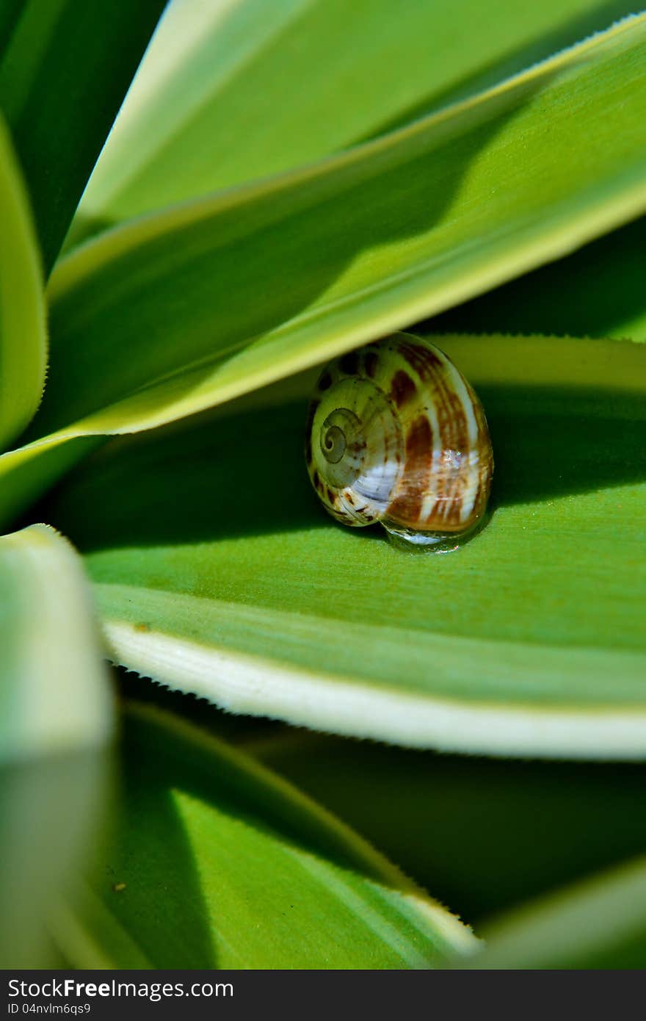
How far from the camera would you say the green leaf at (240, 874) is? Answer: 0.106 metres
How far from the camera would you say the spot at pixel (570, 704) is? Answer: 0.085 metres
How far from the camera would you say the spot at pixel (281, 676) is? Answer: 0.093 metres
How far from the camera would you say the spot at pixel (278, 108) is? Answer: 0.127 metres
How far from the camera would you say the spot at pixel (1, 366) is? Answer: 0.103 metres
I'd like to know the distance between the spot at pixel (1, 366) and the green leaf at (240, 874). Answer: 0.049 metres
